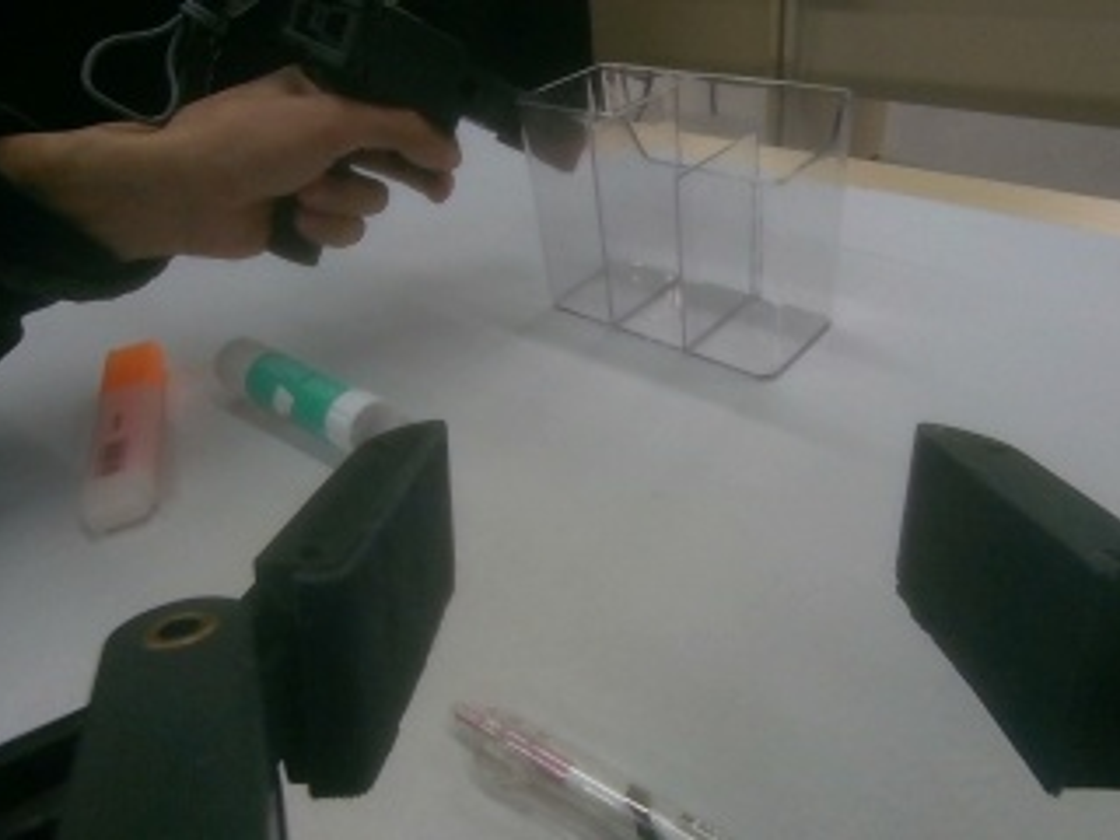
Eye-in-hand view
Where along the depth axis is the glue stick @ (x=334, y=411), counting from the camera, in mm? Estimated at 292 mm.
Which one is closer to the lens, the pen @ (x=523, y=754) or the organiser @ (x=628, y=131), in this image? Pretty sure it's the pen.
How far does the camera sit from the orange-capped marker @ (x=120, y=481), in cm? Somewhere near 28.5 cm.
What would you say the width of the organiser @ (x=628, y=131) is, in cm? 13.3 cm or so.
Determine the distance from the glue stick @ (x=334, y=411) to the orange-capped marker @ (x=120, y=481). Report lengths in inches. The distance is about 3.3 in.
